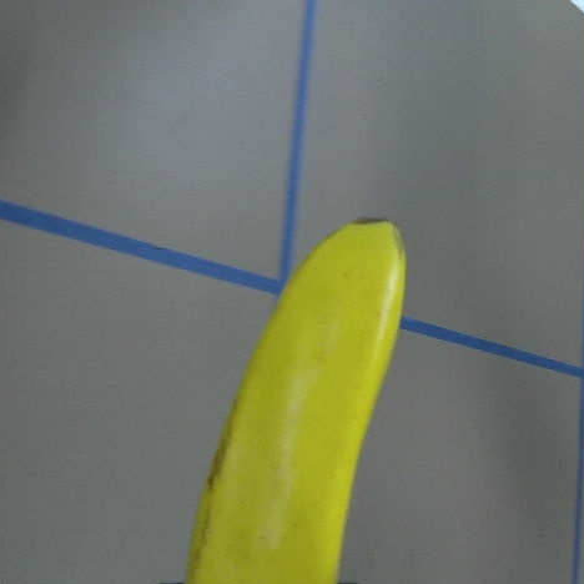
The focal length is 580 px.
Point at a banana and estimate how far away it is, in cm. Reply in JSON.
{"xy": [273, 506], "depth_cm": 13.4}
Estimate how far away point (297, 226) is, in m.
0.407
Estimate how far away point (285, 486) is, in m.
0.135
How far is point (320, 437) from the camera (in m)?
0.139
